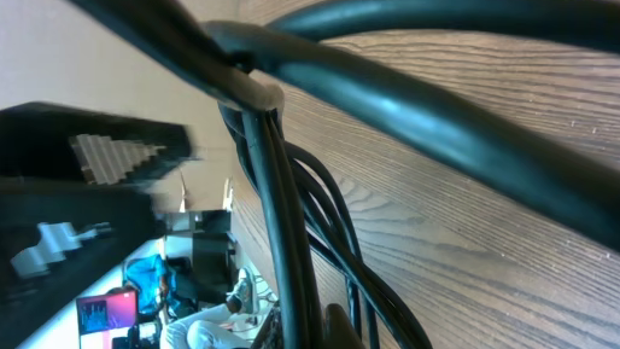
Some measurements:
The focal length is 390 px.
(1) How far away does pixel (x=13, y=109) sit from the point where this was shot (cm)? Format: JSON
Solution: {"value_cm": 17.7}
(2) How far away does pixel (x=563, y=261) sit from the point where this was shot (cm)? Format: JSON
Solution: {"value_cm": 23.3}
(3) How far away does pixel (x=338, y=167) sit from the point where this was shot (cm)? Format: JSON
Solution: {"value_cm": 47.7}
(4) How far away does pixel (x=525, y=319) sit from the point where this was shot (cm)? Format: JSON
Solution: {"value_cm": 25.7}
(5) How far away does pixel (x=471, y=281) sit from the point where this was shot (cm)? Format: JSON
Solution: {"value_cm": 29.8}
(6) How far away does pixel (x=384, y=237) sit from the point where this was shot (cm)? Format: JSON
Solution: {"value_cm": 39.8}
